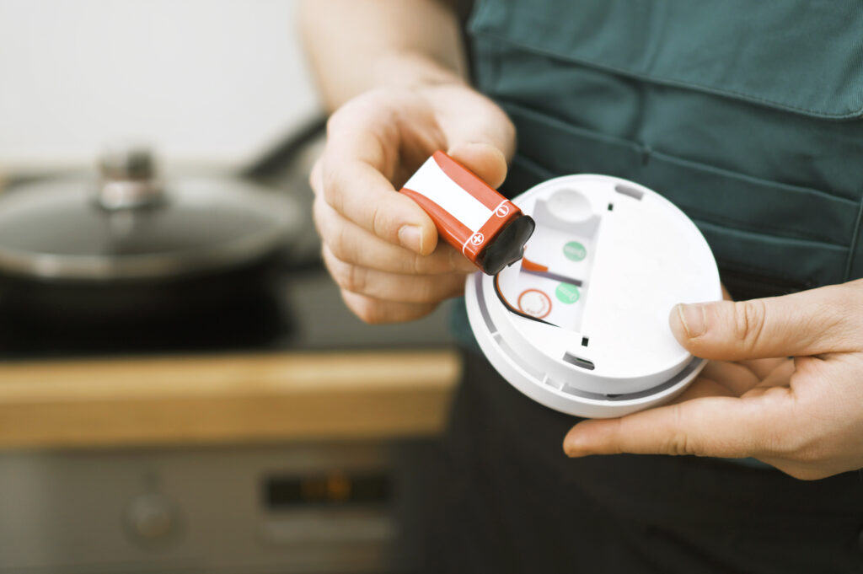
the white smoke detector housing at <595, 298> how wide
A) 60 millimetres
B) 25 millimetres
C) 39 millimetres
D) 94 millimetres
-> D
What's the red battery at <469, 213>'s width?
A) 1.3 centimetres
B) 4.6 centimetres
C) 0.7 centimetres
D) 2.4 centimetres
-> D
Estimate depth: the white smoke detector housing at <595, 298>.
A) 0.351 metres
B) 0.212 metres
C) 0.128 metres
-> A
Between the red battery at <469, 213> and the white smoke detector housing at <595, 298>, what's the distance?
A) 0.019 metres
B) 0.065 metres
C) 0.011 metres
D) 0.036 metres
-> B
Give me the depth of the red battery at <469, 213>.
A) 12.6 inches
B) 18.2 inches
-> A
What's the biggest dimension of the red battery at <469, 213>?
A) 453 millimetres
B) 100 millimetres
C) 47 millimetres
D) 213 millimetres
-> C
